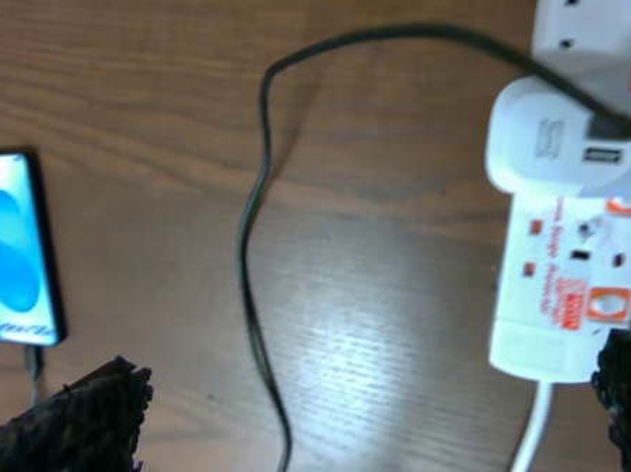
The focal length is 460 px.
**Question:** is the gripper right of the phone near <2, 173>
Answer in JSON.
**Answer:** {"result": true}

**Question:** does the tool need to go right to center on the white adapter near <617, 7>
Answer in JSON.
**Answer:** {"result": true}

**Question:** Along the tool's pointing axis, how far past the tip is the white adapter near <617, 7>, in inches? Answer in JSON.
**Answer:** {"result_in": 5.8}

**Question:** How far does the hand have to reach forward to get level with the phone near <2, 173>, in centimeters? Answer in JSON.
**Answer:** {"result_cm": 26.2}

